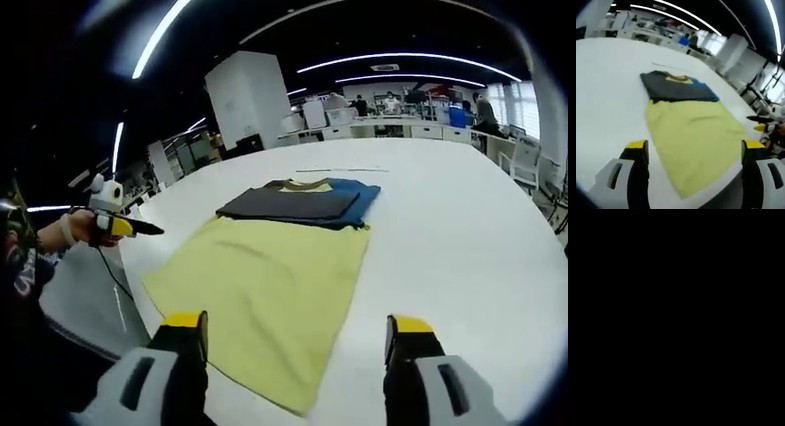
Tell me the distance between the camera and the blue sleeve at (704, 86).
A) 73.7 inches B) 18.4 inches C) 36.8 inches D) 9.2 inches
B
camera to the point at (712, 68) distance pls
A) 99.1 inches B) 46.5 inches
A
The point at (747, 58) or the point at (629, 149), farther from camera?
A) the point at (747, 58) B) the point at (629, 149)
A
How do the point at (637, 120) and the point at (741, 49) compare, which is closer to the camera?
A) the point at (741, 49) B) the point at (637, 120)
B
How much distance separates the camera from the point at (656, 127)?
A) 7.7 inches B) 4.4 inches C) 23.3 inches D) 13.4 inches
A
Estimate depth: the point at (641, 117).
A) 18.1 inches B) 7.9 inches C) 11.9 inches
B
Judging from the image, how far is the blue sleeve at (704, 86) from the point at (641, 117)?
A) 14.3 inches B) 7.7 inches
A
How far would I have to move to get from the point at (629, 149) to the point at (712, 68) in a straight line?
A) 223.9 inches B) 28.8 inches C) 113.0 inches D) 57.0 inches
C
